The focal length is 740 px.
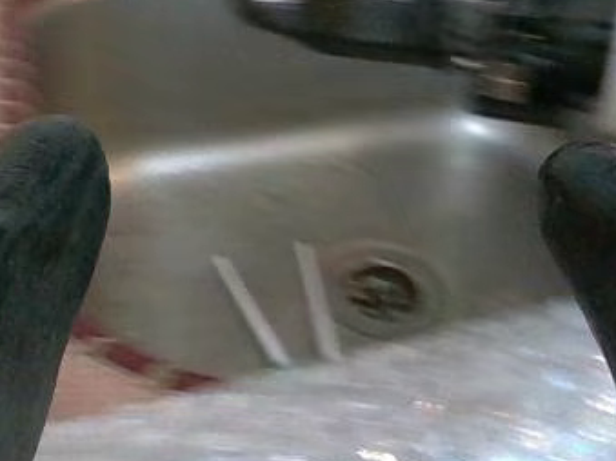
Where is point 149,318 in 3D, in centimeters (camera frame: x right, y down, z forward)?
(-8.9, 4.9, 41.3)

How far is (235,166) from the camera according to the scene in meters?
0.52

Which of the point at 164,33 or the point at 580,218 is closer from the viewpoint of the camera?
the point at 580,218

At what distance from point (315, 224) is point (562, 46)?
0.32 meters

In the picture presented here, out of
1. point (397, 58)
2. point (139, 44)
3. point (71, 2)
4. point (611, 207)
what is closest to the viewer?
point (611, 207)

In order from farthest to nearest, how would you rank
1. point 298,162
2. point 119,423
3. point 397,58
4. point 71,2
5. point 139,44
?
1. point 298,162
2. point 139,44
3. point 71,2
4. point 397,58
5. point 119,423

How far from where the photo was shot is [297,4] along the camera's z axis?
0.693ft

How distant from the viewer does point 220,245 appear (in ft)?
1.53

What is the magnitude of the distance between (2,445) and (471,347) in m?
0.11

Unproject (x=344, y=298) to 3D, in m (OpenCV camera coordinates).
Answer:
(0.021, 0.040, 0.453)

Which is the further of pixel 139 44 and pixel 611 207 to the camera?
pixel 139 44

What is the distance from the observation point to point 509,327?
6.48 inches

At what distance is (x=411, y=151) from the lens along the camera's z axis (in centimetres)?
56.7

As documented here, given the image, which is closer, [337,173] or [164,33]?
[164,33]

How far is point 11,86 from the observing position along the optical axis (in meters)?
0.30

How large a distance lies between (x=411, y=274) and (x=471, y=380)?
327 millimetres

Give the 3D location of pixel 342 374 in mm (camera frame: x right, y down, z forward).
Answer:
(7, 29, 152)

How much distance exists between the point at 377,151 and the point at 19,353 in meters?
0.50

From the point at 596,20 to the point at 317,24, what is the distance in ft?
0.25

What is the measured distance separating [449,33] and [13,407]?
0.15m

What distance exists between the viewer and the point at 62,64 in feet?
1.30

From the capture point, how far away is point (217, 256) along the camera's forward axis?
18.06 inches

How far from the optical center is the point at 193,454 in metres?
0.14
